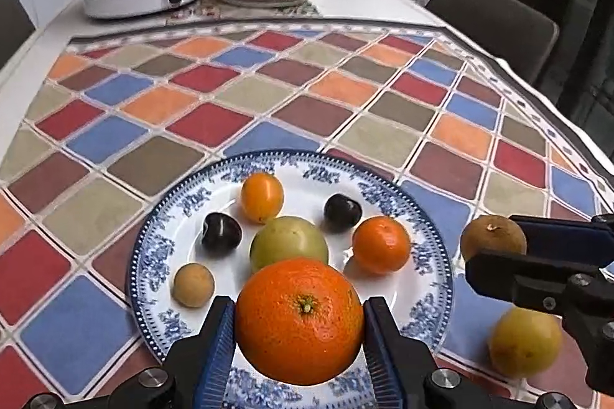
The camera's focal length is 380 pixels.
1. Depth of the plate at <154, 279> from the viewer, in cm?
Around 22.9 centimeters
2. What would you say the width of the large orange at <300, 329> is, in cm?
Around 3.7 centimeters
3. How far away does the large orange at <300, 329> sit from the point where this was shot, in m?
Around 0.098 meters
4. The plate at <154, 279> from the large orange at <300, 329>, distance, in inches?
Around 6.3 inches
